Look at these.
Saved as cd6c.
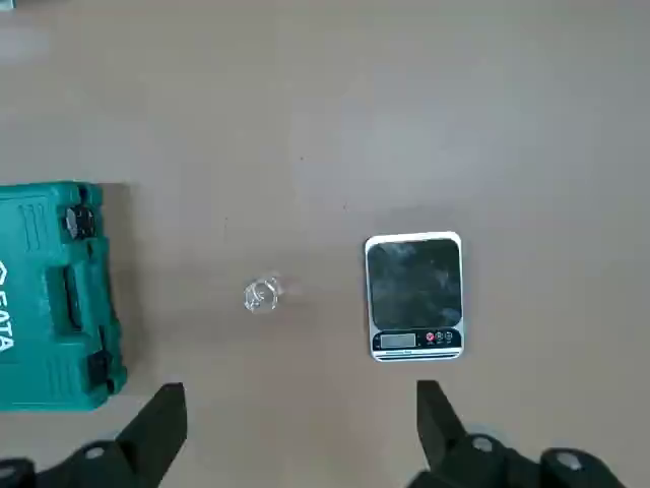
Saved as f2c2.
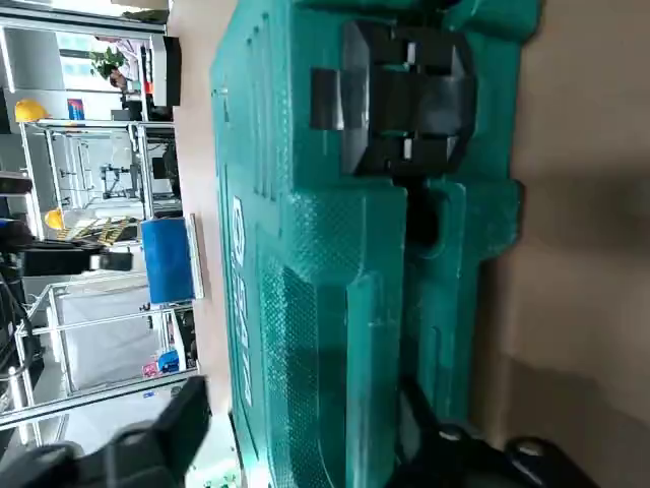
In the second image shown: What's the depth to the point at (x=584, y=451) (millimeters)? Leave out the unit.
149
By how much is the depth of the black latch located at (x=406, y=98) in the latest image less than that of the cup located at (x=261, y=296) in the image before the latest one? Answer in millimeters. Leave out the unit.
521
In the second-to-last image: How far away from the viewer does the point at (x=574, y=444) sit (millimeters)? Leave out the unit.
648
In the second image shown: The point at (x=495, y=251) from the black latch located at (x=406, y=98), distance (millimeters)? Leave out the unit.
70
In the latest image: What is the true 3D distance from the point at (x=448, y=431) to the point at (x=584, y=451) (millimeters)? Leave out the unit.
89
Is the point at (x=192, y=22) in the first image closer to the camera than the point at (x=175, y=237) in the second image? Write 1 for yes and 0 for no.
1
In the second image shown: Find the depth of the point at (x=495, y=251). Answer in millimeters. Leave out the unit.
153
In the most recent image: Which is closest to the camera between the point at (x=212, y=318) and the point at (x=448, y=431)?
point at (x=448, y=431)
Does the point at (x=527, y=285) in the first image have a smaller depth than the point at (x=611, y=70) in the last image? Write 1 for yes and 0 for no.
0
